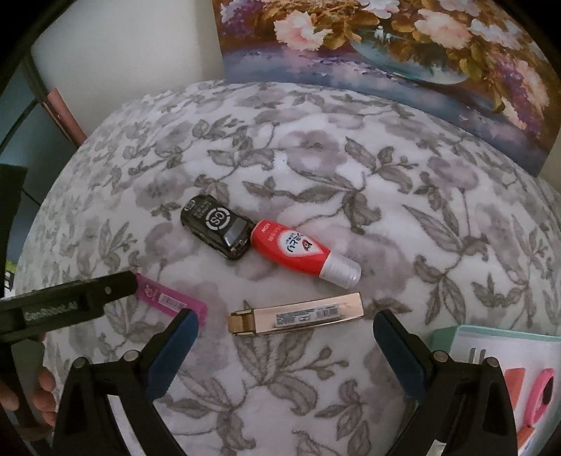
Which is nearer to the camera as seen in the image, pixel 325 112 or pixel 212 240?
pixel 212 240

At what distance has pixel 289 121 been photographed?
21.9 cm

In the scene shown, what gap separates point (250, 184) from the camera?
182mm

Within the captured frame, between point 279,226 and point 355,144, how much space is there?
0.12 metres

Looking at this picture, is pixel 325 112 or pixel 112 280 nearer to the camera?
pixel 112 280

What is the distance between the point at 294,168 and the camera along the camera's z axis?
0.604 feet

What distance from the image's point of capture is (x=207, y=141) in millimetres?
226

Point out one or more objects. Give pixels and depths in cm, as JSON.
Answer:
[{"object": "gold clip", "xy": [298, 315], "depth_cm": 12.0}]

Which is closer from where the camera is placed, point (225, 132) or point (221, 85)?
point (225, 132)

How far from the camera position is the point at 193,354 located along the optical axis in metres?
0.13

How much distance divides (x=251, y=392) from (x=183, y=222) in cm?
14.1

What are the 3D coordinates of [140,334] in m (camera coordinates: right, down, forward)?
(-0.121, 0.074, 0.140)

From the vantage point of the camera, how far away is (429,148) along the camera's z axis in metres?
0.18

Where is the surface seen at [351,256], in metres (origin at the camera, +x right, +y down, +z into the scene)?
(0.047, 0.006, 0.146)

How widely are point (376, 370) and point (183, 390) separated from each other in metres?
0.14

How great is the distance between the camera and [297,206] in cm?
16.7

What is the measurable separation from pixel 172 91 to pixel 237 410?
0.58 meters

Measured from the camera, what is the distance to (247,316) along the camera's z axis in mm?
122
